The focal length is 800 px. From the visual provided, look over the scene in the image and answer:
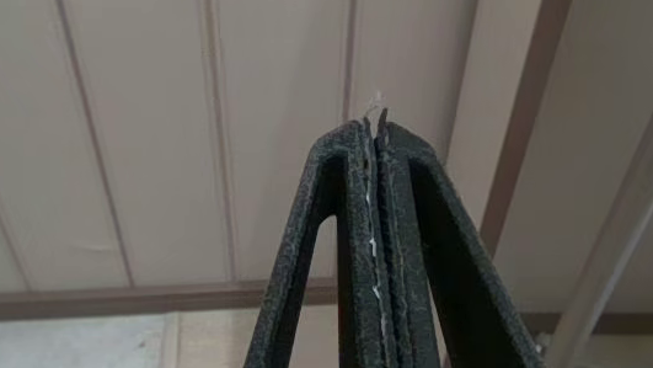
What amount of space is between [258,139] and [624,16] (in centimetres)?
35.4

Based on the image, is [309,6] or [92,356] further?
[92,356]

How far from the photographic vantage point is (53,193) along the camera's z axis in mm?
839

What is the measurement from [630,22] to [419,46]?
17.7 centimetres

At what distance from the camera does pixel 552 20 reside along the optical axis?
1.648ft

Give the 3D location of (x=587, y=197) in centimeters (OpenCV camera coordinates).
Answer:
(26.4, 1.4, 83.3)

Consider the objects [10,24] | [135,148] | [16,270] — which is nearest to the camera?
[10,24]

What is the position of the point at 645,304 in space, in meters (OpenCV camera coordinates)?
(0.387, 0.148, 1.000)

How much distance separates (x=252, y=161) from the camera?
2.715 feet

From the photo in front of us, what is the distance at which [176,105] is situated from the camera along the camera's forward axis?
2.493 ft

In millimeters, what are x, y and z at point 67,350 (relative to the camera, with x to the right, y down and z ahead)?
(-315, 200, 954)

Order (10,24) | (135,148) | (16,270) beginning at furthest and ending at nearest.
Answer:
(16,270), (135,148), (10,24)

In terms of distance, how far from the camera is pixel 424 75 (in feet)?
2.487

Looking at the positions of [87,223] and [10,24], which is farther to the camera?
[87,223]

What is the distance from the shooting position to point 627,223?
0.455 meters

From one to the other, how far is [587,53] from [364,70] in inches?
7.68

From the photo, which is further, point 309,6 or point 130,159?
point 130,159

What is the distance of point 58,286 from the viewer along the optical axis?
37.87 inches

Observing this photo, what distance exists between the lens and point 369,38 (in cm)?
71.9

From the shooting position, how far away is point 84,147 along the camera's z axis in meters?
0.792

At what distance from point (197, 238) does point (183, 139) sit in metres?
0.159

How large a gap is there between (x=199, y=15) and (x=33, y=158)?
0.248 meters

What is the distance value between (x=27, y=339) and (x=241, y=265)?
0.277m
